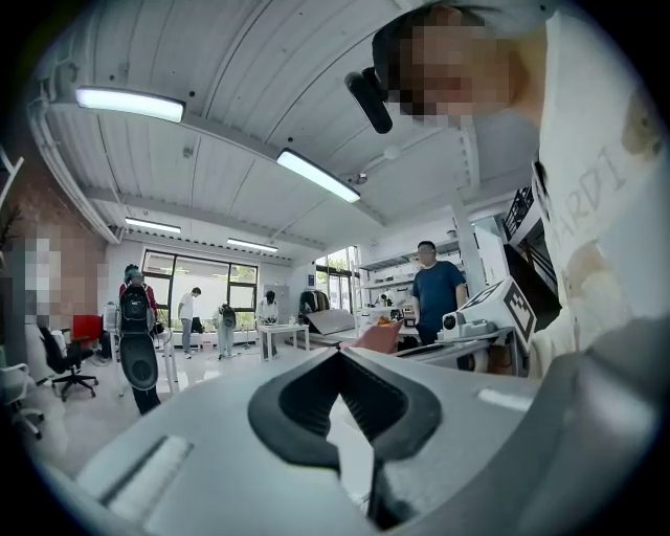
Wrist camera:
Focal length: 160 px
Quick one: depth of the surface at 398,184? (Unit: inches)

89.8 in.

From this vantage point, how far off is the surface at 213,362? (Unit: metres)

2.411 m.

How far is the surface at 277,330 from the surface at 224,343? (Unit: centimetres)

172.5 cm.

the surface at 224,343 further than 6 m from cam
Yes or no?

No.

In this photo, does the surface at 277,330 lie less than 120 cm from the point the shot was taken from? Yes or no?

No.

